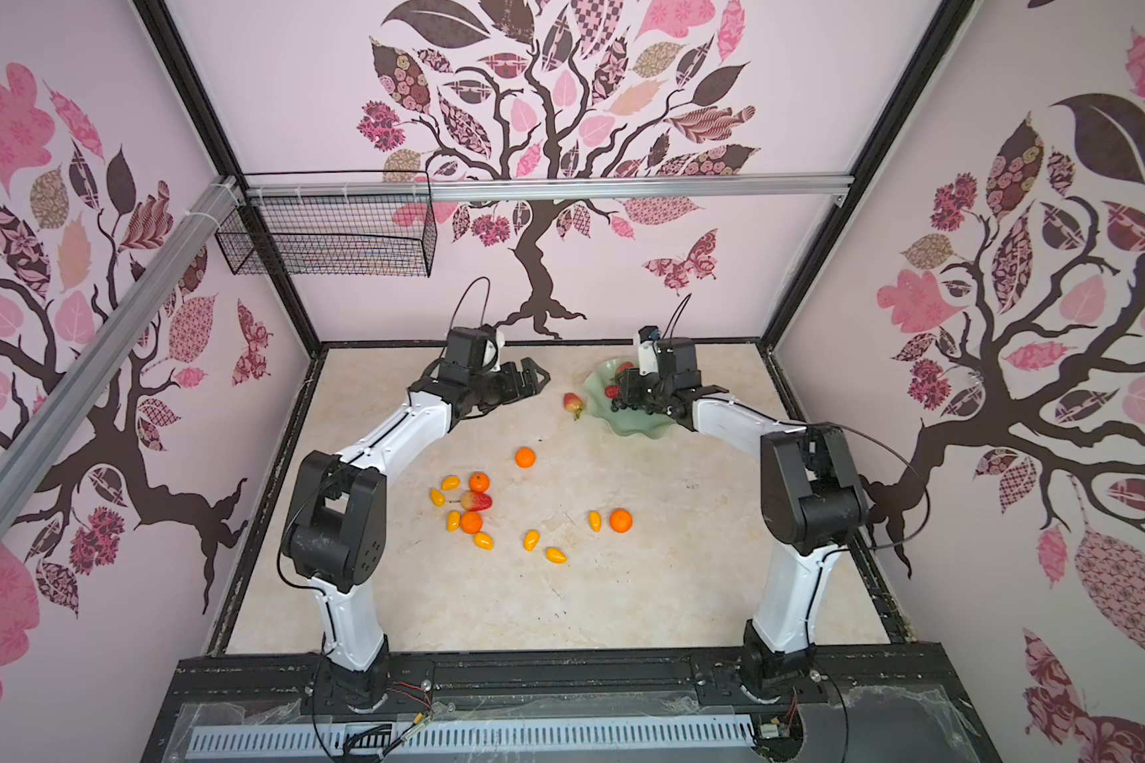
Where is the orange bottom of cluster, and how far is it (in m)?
(471, 522), 0.906 m
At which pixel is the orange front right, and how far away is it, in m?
(620, 519), 0.913 m
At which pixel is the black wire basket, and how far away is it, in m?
(324, 224), 0.958 m
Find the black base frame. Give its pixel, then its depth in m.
(858, 703), 0.740 m
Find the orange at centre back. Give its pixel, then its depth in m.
(525, 457), 0.994 m
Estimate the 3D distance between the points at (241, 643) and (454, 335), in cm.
62.8
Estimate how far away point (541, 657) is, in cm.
79.6
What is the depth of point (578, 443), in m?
1.053
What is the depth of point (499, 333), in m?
1.250
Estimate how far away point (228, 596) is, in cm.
89.7
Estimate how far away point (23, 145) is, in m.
0.543
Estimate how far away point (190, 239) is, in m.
0.764
